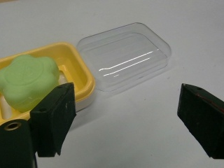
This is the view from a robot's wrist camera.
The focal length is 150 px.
Input: Tell me how much more distant the point at x=195, y=82 is than the point at x=75, y=127. I need it in cm. Digits only.
Output: 7.3
Input: Distance of the point at x=180, y=80 from the lens, in cm? Digits only.
Output: 32.6
Input: The point at x=69, y=141 — depth, in cm? Digits only.
Output: 23.5
Input: How far does the point at x=183, y=130 lie from the point of view of this shot, in cm? Digits only.
Output: 26.0
Input: How far back from the lens is the point at x=216, y=92, in cm? Digits only.
Output: 30.9
